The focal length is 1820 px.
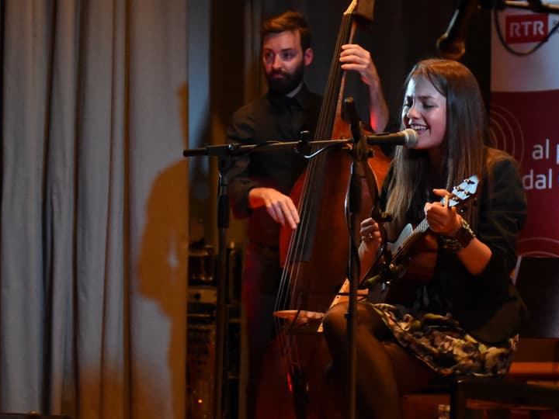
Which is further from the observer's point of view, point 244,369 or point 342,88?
point 244,369

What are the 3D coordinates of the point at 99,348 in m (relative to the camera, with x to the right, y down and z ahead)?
(-0.61, 0.48, 6.23)

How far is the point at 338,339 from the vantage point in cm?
489

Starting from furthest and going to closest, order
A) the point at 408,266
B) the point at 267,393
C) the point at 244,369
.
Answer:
the point at 244,369 → the point at 267,393 → the point at 408,266

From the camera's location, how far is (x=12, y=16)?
6109mm

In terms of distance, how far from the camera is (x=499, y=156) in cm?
520

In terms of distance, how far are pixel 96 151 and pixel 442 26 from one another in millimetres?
2081

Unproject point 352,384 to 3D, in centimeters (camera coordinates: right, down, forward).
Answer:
(17, 41, 430)

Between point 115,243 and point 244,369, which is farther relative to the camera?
point 244,369

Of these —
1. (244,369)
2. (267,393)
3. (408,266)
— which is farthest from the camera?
(244,369)

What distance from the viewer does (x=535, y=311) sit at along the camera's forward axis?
18.6 ft

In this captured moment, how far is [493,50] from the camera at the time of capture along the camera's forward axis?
8.08m

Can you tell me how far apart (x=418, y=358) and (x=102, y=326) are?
172cm

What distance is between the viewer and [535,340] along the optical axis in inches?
274

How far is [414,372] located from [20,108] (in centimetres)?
193

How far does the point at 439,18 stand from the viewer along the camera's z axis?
25.5ft

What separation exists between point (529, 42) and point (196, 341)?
196cm

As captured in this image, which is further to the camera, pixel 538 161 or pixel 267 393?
pixel 538 161

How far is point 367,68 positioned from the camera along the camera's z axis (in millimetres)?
6269

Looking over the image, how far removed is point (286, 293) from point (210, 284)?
1.73 metres

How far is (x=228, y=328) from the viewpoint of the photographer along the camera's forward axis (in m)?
7.74

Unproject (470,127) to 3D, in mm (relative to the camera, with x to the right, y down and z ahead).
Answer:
(550, -235, 5217)

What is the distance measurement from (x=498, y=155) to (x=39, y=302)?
178 cm
